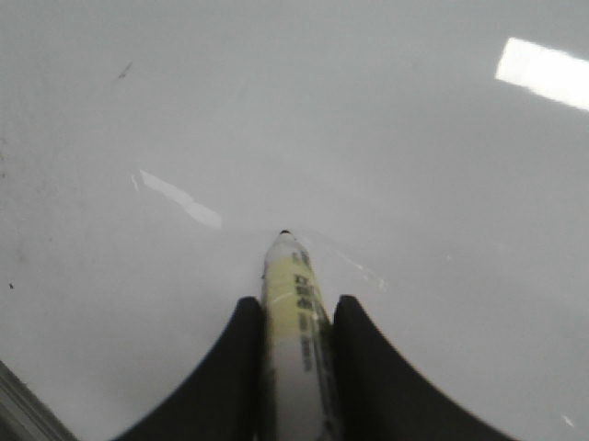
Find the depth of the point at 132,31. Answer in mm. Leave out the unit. 209
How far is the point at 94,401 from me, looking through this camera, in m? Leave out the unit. 0.199
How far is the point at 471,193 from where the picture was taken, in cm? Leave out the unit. 15.4
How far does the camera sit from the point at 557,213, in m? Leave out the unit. 0.144
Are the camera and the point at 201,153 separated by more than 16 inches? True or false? false
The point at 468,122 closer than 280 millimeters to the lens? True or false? true
